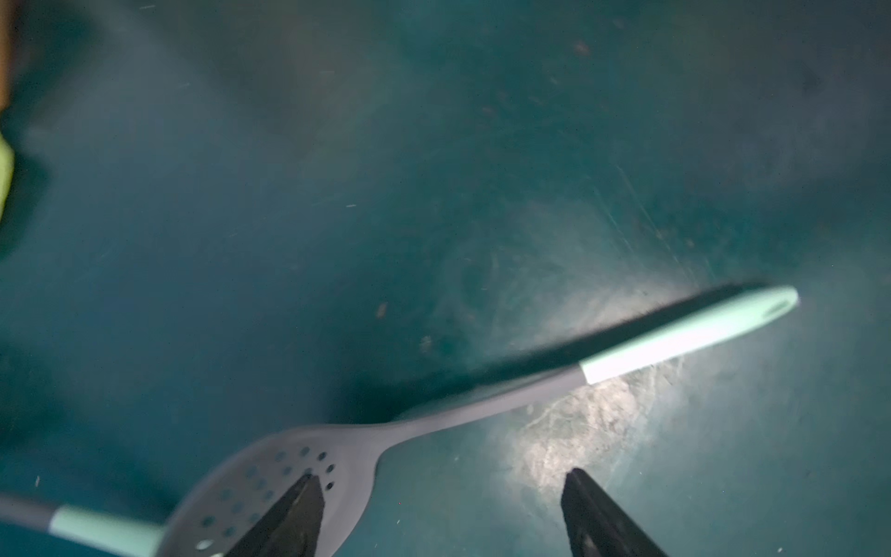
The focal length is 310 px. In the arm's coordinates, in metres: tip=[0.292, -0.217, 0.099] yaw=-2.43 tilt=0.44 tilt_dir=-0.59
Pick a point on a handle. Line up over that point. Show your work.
Handle: pixel (750, 310)
Going straight down, the gripper lands at: (458, 387)
Gap right in the image ≈ 0.152 m
Gap up in the image ≈ 0.043 m
Image right, in the arm's axes = (cos(yaw), sin(yaw)) = (cos(-2.43), sin(-2.43)) = (-0.757, -0.653)
Image up, in the arm's axes = (-sin(yaw), cos(yaw)) = (0.653, -0.757)
Move = gap right * image right + gap up * image up = 0.152 * (-0.757, -0.653) + 0.043 * (0.653, -0.757) = (-0.087, -0.132) m
Target = tip + move = (0.292, -0.217) + (-0.087, -0.132) = (0.205, -0.349) m
Distance to move = sqrt((-0.087)^2 + (-0.132)^2) = 0.158 m
Lined up already (within 0.02 m)? 0.158 >= 0.02, so no
